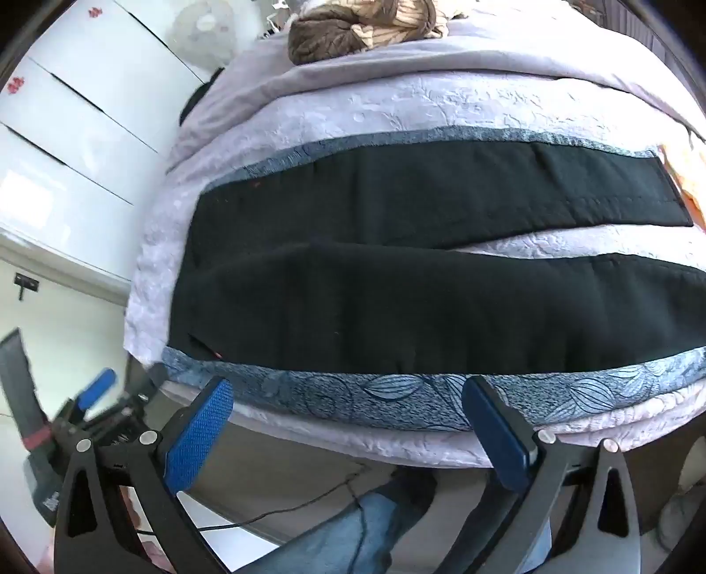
the depth at pixel (236, 182)? 14.4 inches
Straight-line distance, pixel (409, 152) to pixel (431, 279)? 6.5 inches
Estimate the extra distance from the camera to pixel (234, 262) compared with pixel (498, 333). 5.1 inches
